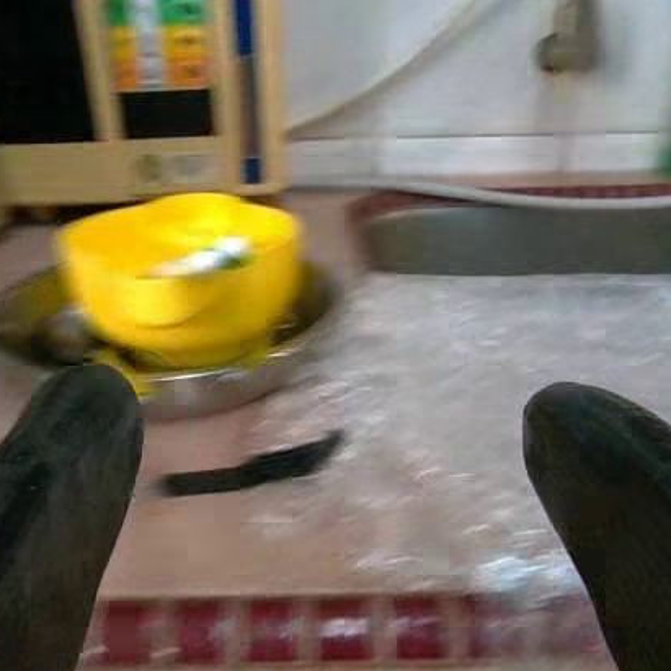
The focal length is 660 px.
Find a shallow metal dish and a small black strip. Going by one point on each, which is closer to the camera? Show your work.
Shallow metal dish: at (39, 327), depth ≈ 30.6 cm
Small black strip: at (252, 466), depth ≈ 23.1 cm
Depths: 23.1 < 30.6
Answer: small black strip
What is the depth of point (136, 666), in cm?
17.7
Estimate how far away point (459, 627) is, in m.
0.174
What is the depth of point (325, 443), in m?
0.226
